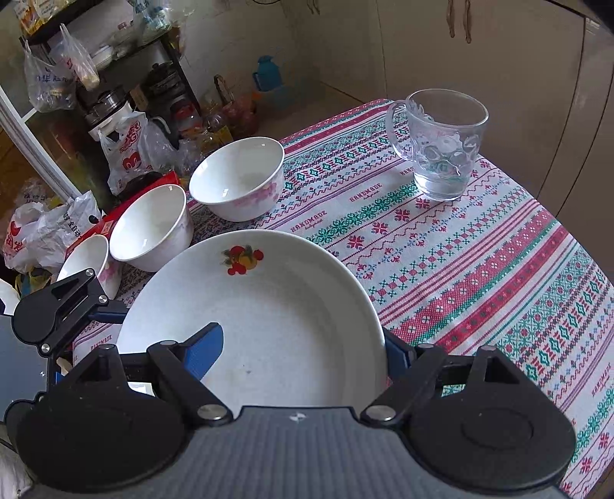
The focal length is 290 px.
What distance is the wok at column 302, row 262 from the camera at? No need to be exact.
This photo doesn't show any wok.

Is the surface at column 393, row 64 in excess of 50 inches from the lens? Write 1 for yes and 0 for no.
0

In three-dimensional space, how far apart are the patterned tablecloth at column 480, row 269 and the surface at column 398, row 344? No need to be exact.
Somewhere around 7 inches.

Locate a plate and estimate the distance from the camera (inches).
column 269, row 307, 6 inches

